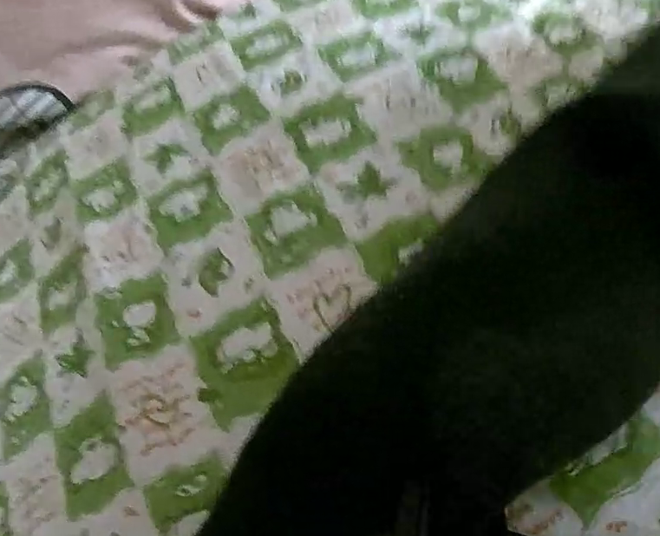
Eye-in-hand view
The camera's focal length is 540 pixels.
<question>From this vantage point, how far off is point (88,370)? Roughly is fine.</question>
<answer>22 cm from the camera.</answer>
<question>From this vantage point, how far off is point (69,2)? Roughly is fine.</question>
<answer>32 cm from the camera.</answer>
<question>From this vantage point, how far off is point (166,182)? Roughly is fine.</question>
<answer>28 cm from the camera.</answer>
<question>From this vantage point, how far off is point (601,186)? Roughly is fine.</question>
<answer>16 cm from the camera.</answer>
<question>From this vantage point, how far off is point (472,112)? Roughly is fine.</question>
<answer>26 cm from the camera.</answer>
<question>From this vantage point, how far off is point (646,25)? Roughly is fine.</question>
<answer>28 cm from the camera.</answer>
